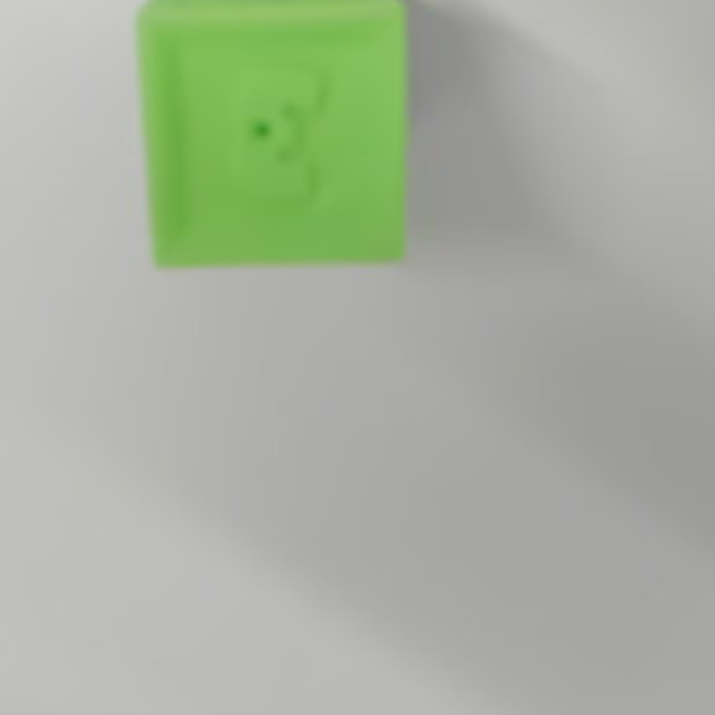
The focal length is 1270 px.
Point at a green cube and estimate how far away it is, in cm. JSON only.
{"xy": [273, 79], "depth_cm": 26.0}
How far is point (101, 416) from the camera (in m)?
0.391
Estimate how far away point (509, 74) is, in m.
0.361
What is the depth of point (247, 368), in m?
0.387
